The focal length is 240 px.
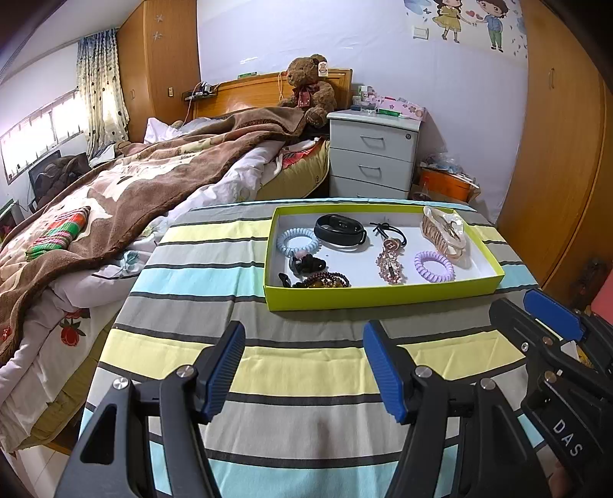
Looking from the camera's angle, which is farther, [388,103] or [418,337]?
[388,103]

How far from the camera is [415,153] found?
0.821 meters

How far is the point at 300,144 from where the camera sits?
98.5 cm

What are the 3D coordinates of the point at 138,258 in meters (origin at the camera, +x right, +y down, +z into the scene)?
(-0.351, -0.012, 0.416)

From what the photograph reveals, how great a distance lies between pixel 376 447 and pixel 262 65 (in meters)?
1.989

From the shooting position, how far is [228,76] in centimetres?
141.8

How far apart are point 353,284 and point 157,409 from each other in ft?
0.703

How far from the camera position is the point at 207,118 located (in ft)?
4.989

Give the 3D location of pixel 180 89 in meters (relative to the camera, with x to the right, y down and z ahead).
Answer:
(-1.079, -1.543, 1.440)

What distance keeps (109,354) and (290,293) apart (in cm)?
21.3

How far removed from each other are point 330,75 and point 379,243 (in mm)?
1315

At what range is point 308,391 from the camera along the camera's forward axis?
166 millimetres

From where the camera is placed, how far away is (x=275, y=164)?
83.9cm

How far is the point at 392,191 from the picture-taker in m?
0.976

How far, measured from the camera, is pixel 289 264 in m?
0.256

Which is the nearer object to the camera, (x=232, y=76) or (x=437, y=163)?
(x=437, y=163)

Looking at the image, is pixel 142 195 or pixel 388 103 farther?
pixel 388 103

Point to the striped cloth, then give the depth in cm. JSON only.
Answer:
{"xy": [306, 327], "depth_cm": 21.1}
